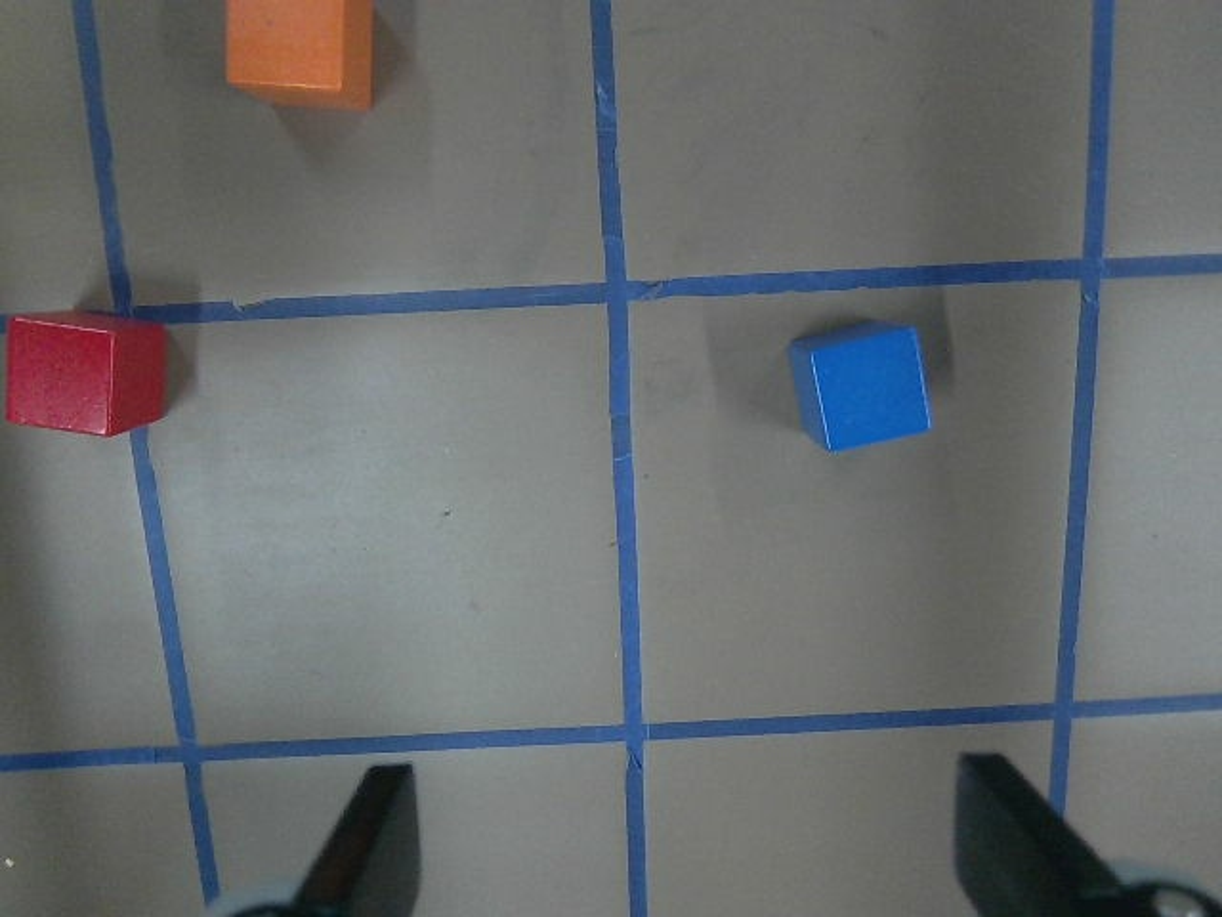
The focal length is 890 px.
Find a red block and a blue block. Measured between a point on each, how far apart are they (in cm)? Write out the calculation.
Red block: at (86, 373), depth ≈ 40.0 cm
Blue block: at (860, 377), depth ≈ 40.3 cm
Difference across the image ≈ 34.9 cm
Depth difference = 40.3 - 40.0 = 0.3 cm
Total distance = sqrt(difference across the image^2 + depth difference^2) = sqrt(34.9^2 + 0.3^2) = 34.9 cm
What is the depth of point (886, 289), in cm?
44.5
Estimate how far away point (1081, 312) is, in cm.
44.8
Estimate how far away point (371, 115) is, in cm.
42.5
